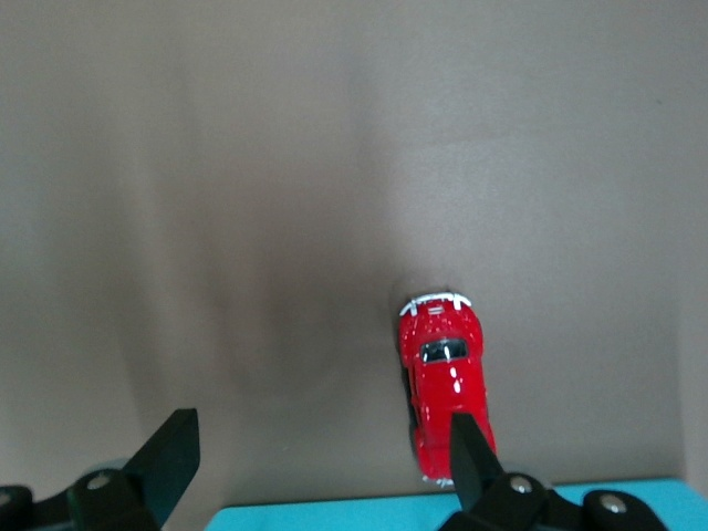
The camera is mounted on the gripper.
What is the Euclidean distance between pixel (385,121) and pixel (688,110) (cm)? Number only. 15.7
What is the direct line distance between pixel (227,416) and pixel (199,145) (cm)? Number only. 16.6
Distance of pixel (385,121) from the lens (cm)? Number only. 23.2
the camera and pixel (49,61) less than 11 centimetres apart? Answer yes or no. no
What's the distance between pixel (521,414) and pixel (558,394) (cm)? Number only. 2.4
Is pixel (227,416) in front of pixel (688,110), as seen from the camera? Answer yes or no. no
